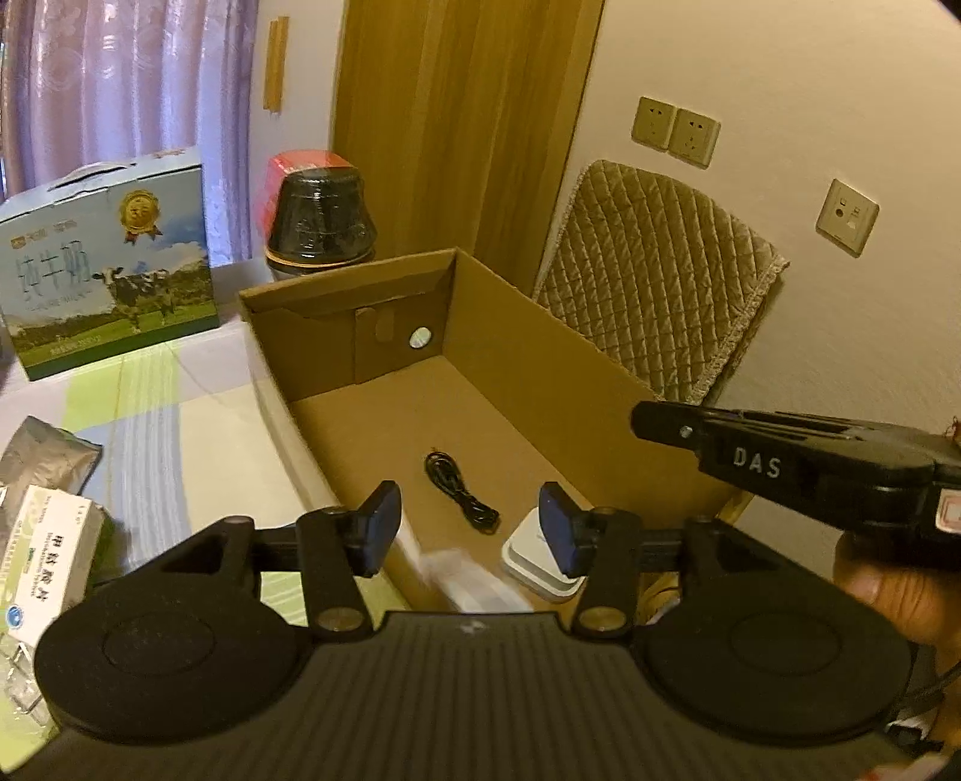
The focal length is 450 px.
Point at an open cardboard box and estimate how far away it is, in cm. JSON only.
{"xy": [541, 361], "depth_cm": 37.4}
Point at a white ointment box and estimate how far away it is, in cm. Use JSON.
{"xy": [463, 577], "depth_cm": 30.7}
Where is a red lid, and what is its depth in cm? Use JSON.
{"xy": [312, 158], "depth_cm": 45.9}
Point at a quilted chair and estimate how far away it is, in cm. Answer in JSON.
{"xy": [655, 277], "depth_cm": 69.7}
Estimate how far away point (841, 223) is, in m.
0.459
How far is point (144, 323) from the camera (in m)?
0.405
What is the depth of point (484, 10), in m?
0.536
